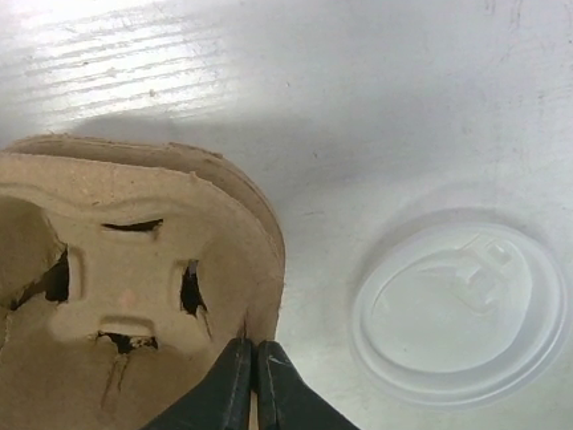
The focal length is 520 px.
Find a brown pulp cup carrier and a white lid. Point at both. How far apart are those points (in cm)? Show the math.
Brown pulp cup carrier: at (66, 280), depth ≈ 18.4 cm
White lid: at (458, 320), depth ≈ 23.1 cm
Difference in the image plane ≈ 15.7 cm
Depth difference = 23.1 - 18.4 = 4.7 cm
Total distance = √(difference in the image plane² + depth difference²) = √(15.7² + 4.7²) = 16.4 cm
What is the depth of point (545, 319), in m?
0.233
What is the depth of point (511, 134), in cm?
20.2
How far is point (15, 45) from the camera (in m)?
0.183
